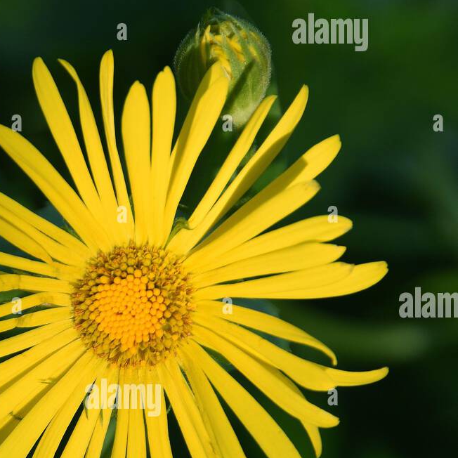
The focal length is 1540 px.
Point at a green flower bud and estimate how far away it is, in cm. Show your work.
Location: (230, 57)
Opposite edges: (197, 25), (258, 104)
Size in the image = sqrt((258 - 197)^2 + (104 - 25)^2) = 100 px
Real size ≈ 1.2 cm
Depth = focal length * real size / size in the image = 1540 * 1.2 / 100 = 18.5 cm
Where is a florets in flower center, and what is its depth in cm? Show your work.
Location: (133, 305)
Opposite edges: (95, 352), (174, 255)
Size in the image = sqrt((174 - 95)^2 + (352 - 255)^2) = 125 px
Real size ≈ 1.6 cm
Depth = focal length * real size / size in the image = 1540 * 1.6 / 125 = 19.7 cm
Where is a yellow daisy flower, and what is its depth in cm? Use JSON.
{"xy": [131, 317], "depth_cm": 19.9}
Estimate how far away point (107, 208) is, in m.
0.188
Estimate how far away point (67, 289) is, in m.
0.198
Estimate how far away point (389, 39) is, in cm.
29.9
